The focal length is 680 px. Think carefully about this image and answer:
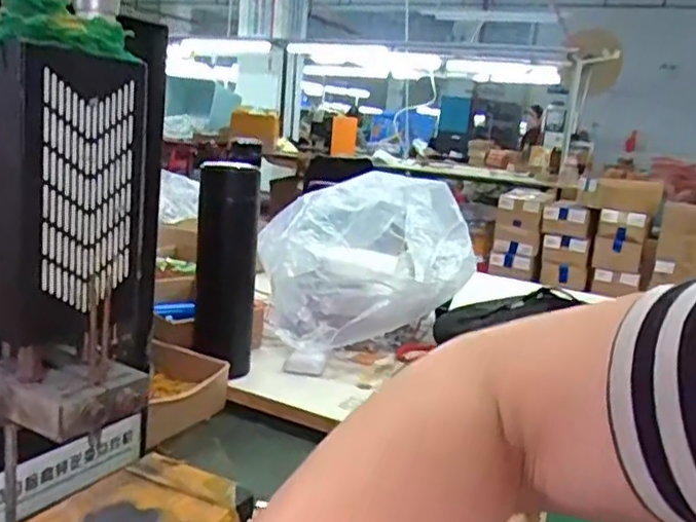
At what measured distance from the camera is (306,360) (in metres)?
0.80

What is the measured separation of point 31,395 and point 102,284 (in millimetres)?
59

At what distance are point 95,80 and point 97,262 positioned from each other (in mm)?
84

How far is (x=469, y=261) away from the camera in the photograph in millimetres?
829

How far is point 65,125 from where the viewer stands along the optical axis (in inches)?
11.52

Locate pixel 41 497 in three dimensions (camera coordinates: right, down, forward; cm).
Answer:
(-21.1, 16.3, 46.5)

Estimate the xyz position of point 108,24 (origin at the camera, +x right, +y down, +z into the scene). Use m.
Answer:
(-0.110, -0.108, 0.310)

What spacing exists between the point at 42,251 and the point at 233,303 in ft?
1.54

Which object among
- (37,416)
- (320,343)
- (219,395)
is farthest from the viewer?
(320,343)

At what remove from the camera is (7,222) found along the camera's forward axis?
0.951ft

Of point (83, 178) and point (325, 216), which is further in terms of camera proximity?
point (325, 216)

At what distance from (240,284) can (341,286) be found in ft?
0.52

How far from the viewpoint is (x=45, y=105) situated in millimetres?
284

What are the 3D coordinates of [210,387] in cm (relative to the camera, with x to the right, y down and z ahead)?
(-14.5, 13.3, 71.2)

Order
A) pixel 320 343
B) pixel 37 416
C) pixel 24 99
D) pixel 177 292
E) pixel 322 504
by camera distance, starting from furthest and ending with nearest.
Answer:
pixel 177 292 > pixel 320 343 > pixel 37 416 > pixel 24 99 > pixel 322 504

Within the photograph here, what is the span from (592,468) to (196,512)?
21.7cm

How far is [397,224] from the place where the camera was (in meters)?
0.92

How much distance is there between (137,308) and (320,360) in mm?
320

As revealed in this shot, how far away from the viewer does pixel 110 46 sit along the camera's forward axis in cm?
31.0

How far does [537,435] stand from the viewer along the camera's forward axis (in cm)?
24.6

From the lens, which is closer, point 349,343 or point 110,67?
point 110,67

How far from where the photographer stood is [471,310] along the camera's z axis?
894 mm

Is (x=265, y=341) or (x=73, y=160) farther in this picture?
(x=265, y=341)
